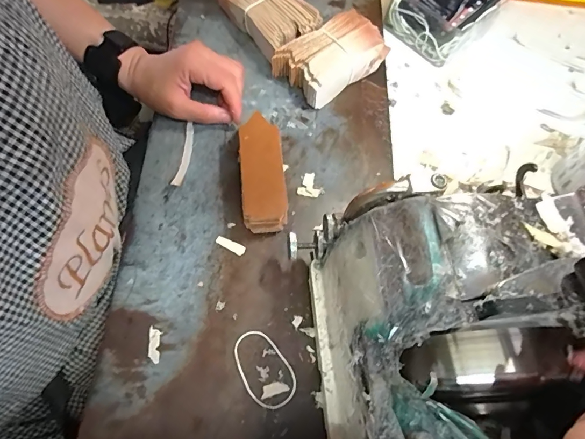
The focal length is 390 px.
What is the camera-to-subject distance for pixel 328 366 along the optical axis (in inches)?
11.92

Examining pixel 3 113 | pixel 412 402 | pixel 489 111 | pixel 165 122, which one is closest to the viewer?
pixel 3 113

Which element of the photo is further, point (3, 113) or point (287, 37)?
point (287, 37)

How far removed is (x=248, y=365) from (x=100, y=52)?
0.325 metres

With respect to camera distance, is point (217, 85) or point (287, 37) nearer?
point (217, 85)

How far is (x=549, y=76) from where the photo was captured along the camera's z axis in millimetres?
491

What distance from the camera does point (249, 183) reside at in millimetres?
352

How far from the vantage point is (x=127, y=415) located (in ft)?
0.944

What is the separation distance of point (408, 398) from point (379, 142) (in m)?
0.279

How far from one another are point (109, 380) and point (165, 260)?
0.106 m

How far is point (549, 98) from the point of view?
47.1 cm

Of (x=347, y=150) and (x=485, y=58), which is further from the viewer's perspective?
(x=485, y=58)

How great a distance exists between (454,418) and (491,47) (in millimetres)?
469

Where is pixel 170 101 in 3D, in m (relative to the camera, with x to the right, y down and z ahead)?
(-0.119, -0.115, 0.370)

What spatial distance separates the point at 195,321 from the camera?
0.326m

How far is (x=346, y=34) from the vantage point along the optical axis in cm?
42.2

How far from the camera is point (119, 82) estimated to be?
0.384 meters

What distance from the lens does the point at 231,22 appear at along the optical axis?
47.1 cm

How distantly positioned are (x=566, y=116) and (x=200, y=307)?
1.480ft

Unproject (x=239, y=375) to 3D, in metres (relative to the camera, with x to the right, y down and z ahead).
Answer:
(-0.043, 0.125, 0.311)

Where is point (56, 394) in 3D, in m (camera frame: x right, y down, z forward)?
(-0.186, 0.138, 0.294)

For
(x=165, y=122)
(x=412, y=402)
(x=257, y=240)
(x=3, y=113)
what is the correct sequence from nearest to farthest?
(x=3, y=113), (x=412, y=402), (x=257, y=240), (x=165, y=122)

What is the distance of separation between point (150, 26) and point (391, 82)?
1.183 ft
